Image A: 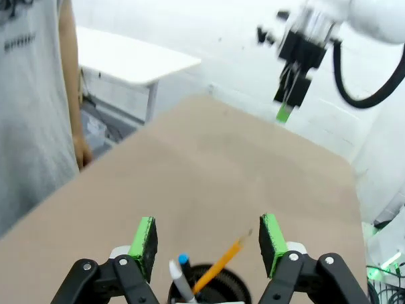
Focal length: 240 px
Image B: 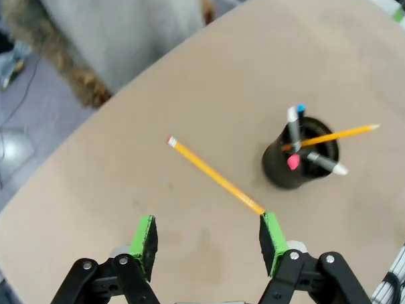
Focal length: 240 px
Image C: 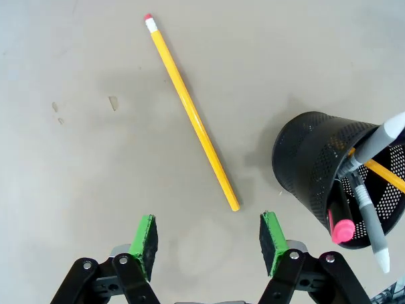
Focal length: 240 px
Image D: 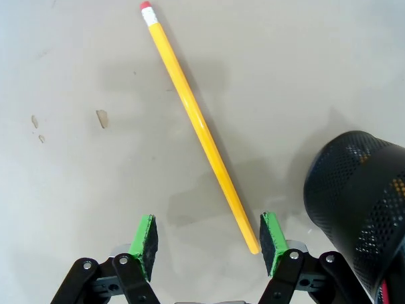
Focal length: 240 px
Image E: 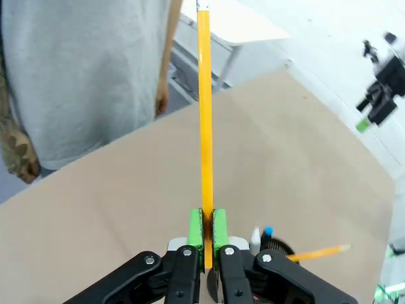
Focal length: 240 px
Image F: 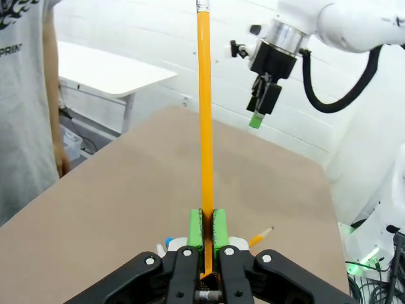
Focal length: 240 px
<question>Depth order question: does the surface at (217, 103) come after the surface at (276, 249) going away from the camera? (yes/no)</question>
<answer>yes</answer>
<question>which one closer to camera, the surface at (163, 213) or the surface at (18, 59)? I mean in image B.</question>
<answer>the surface at (163, 213)</answer>
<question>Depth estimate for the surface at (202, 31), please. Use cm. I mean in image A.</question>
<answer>156.0 cm</answer>
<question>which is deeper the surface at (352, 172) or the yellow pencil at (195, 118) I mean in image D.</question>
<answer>the yellow pencil at (195, 118)</answer>
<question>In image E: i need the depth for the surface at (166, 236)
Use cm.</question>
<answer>32.1 cm</answer>
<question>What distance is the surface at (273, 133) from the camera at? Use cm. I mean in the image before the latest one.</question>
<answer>54.0 cm</answer>
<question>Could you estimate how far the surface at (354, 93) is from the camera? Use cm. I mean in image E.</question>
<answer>135.5 cm</answer>
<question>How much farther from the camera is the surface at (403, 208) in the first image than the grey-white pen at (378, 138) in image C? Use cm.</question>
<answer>39.2 cm</answer>
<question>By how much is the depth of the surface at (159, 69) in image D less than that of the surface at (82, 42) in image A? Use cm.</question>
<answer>95.6 cm</answer>
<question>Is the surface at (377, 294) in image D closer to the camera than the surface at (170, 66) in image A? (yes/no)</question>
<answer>yes</answer>
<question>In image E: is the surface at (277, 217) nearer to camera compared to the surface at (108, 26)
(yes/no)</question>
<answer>no</answer>
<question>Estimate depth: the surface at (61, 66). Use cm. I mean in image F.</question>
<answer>92.3 cm</answer>
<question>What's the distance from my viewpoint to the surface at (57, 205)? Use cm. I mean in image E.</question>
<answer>29.0 cm</answer>
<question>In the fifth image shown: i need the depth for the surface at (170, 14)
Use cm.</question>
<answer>47.4 cm</answer>
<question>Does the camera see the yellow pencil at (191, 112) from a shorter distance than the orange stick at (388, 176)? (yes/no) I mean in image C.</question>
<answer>no</answer>
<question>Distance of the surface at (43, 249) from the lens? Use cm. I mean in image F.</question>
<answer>27.3 cm</answer>
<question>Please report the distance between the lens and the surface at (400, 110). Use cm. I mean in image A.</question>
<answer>121.5 cm</answer>
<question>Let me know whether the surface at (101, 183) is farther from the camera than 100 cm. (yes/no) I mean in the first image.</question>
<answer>no</answer>
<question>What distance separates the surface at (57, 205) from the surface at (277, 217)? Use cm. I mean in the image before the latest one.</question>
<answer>35.4 cm</answer>
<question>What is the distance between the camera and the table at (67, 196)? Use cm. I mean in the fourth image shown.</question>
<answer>16.3 cm</answer>
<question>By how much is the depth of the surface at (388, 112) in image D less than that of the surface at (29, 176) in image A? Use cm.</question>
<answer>22.0 cm</answer>
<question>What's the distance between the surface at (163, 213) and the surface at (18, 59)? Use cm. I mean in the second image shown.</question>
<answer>192.4 cm</answer>
